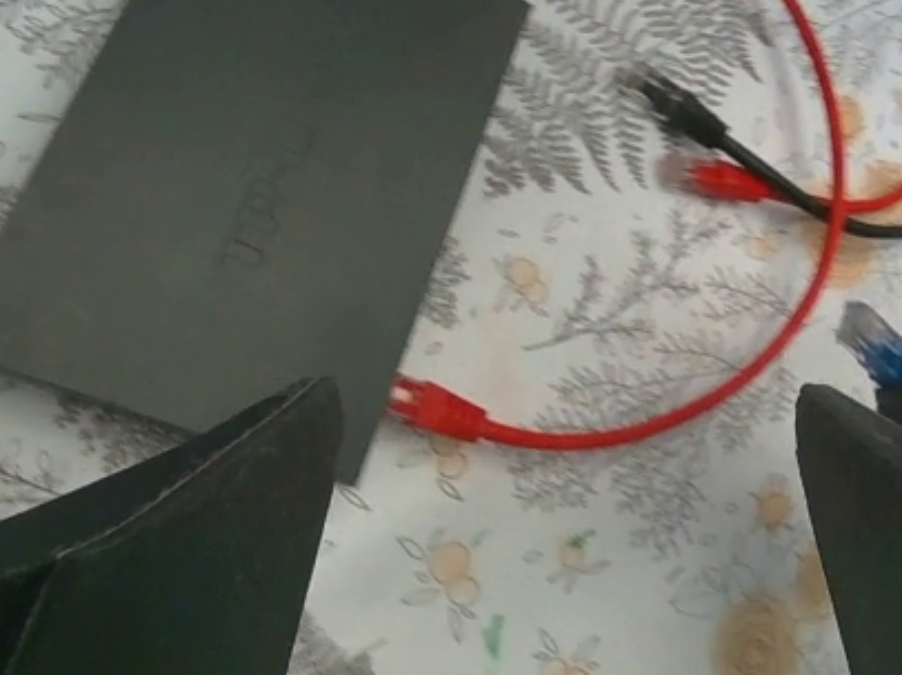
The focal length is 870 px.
Q: Looking at the image, how far left or right of the fingertips is the red plug at (x=425, y=407)? I need it in centimeters. Number only. Use signs: + is right.
A: -4.1
Q: how far ahead of the gripper tips is the red plug at (x=425, y=407) along its axis
I need it in centimeters. Number only.
A: 5.3
